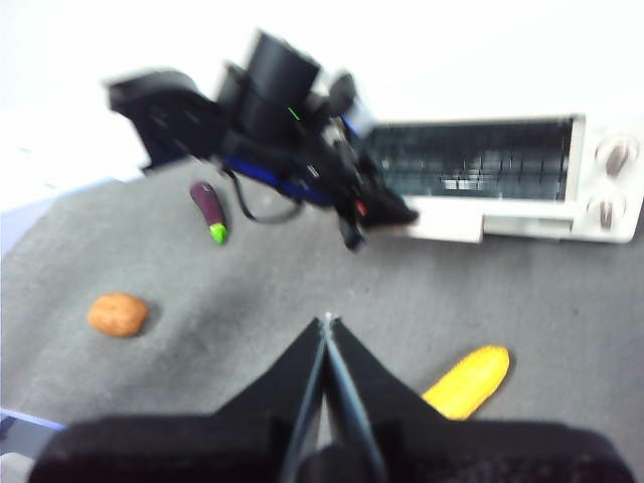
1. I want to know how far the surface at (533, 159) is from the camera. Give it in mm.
I'd estimate 532mm.
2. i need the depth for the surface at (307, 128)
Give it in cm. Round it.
Approximately 40cm.
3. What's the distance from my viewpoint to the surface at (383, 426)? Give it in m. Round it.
0.07m, roughly.
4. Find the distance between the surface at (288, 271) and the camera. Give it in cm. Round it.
67cm or so.
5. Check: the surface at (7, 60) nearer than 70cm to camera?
No.
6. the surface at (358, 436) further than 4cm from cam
Yes.
